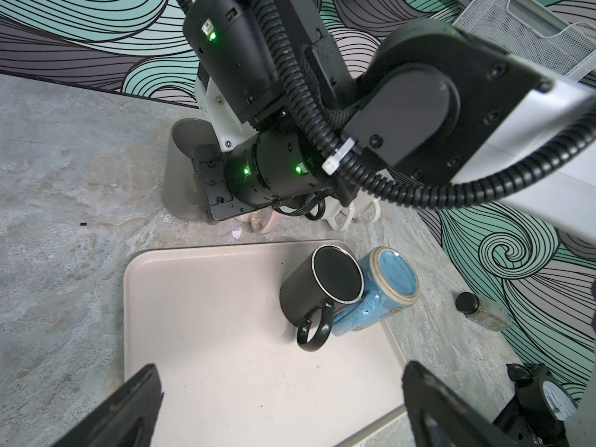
gripper lateral delta to the beige tray at pixel x=252, y=392: Left by 0.034 m.
distance from fingertips to the blue mug at pixel x=391, y=291: 0.269 m.
the beige tray at pixel x=252, y=392 depth from viewpoint: 0.297 m.
wrist-cam vertical offset from the gripper axis to the beige tray at pixel x=252, y=392: Down by 0.208 m.
